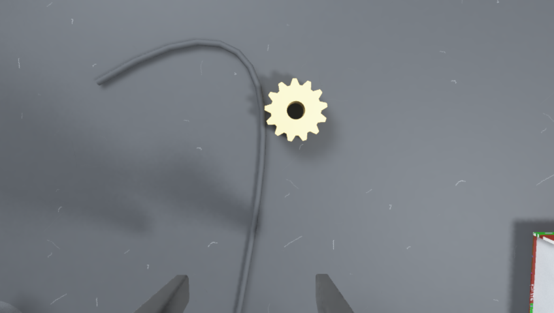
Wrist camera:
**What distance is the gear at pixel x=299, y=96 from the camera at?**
204 millimeters.

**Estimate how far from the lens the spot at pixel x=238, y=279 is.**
239 millimeters.

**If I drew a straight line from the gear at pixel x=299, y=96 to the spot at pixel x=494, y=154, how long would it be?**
141 millimeters.

